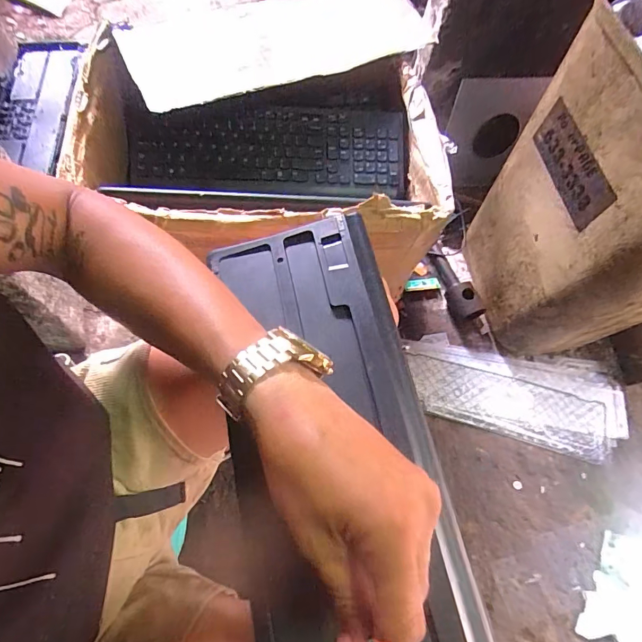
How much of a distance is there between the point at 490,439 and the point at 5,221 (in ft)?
2.658

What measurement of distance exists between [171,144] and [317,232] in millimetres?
369

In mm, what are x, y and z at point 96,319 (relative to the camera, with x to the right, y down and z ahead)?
(-432, -3, 777)

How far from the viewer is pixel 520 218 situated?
2.393ft

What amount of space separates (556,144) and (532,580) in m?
0.690

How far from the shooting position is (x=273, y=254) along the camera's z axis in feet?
1.239

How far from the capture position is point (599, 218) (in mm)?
564

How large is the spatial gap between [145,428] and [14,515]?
128 millimetres

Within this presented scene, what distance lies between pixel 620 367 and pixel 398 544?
87.9cm

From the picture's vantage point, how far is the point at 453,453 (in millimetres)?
800

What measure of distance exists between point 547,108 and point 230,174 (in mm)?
468

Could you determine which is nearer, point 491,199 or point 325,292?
point 325,292

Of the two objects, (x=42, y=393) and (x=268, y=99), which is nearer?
(x=42, y=393)

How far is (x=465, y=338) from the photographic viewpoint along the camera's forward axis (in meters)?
0.887

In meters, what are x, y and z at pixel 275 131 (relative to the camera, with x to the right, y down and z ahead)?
(-0.075, -0.297, 0.668)

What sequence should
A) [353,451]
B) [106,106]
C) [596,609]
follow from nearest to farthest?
[353,451] → [106,106] → [596,609]

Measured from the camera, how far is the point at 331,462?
194 mm

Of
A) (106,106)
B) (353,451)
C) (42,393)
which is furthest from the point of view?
(106,106)

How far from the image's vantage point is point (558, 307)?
692mm

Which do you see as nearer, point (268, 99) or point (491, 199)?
point (268, 99)

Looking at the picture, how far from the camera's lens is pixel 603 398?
33.70 inches

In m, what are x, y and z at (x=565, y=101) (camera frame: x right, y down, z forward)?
(0.320, -0.290, 0.589)

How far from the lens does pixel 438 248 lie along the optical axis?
951 mm
